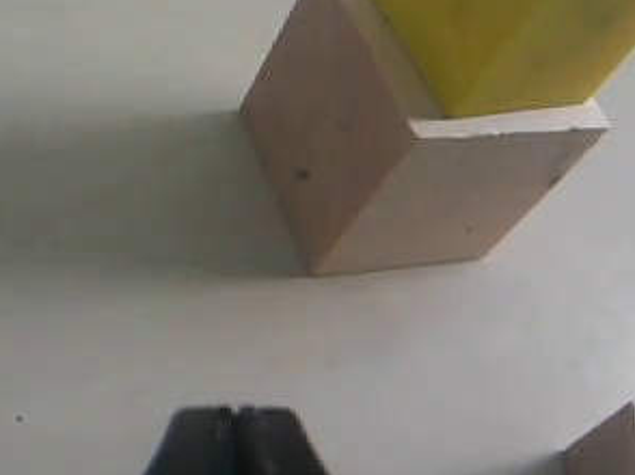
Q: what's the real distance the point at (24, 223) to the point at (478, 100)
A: About 0.148 m
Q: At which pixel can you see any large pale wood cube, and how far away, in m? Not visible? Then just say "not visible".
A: (411, 167), 0.331 m
